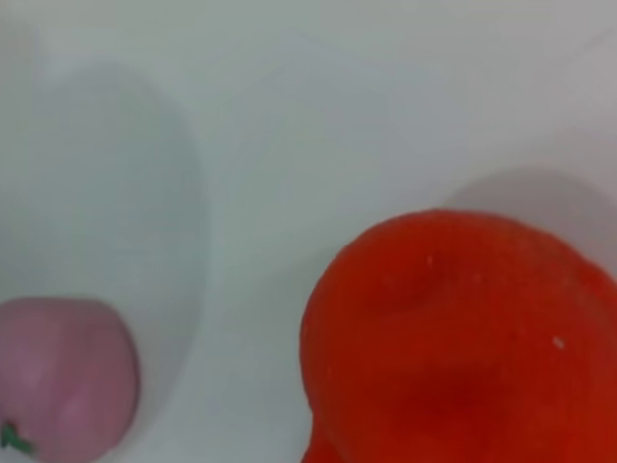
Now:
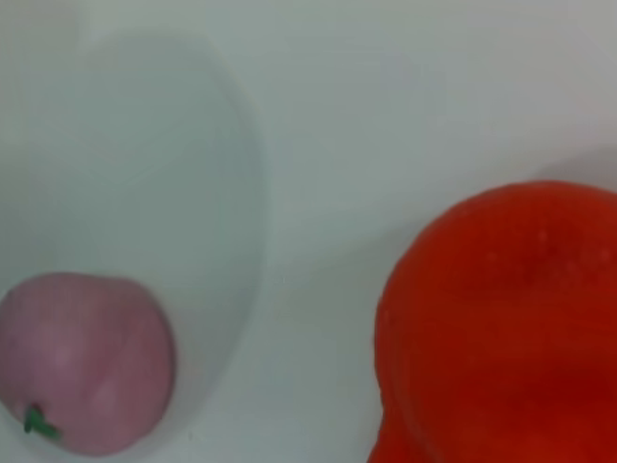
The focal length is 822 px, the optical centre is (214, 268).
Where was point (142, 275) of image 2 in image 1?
[108, 296]
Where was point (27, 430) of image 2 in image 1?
[3, 446]
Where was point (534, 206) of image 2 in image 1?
[424, 234]
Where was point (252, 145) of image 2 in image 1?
[203, 173]
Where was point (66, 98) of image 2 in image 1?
[35, 130]
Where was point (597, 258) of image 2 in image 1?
[471, 280]
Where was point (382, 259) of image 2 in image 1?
[318, 277]
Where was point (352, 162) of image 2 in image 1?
[290, 188]
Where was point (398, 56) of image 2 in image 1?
[327, 91]
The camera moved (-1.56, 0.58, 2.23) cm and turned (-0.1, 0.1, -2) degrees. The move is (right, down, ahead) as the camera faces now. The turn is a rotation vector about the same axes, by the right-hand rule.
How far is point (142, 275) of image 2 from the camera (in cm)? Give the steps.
Match in image 1: (108, 296)
Lens distortion: small
Corrected for the turn = (108, 296) rotated by (0.1, -0.1, 2) degrees = (106, 291)
Parallax in x = 106 - 142 = -36 px
Pixels from centre = 106 - 214 = -108 px
Depth = (focal length * move right - pixels from centre * move ahead) / parallax = (822 * (-1.56) - (-108) * 2.23) / (-36) = (-1282.32 - (-240.84)) / (-36) = -1041.48 / (-36) = 28.9 cm
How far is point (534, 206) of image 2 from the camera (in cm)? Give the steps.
Match in image 1: (424, 234)
Lens distortion: small
Corrected for the turn = (424, 234) rotated by (0.1, -0.1, 2) degrees = (424, 240)
Parallax in x = 424 - 534 = -110 px
Pixels from centre = 424 - 214 = 210 px
Depth = (focal length * move right - pixels from centre * move ahead) / parallax = (822 * (-1.56) - 210 * 2.23) / (-110) = (-1282.32 - 468.3) / (-110) = -1750.62 / (-110) = 15.9 cm
